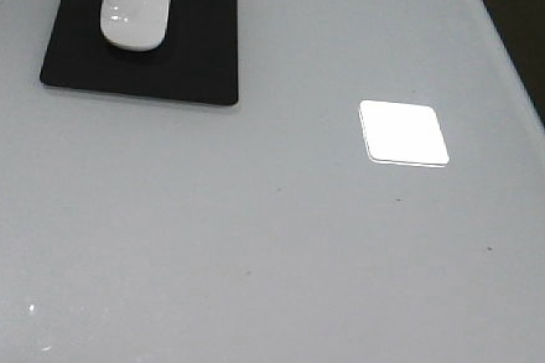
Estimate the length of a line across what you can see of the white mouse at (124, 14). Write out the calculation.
Physical size ~ 5.8 cm
Edge pixels: (100, 14), (167, 14)
Size in the image = 167 - 100 = 67 px
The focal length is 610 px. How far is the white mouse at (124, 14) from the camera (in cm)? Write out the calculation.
Depth = focal length * physical size / size in the image = 610 * 5.8 / 67 = 52.8 cm
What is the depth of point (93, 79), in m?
0.509
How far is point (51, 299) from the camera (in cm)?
38.7
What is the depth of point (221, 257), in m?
0.427
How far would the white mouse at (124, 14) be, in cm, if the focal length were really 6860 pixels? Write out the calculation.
Depth = focal length * physical size / size in the image = 6860 * 5.8 / 67 = 593.9 cm
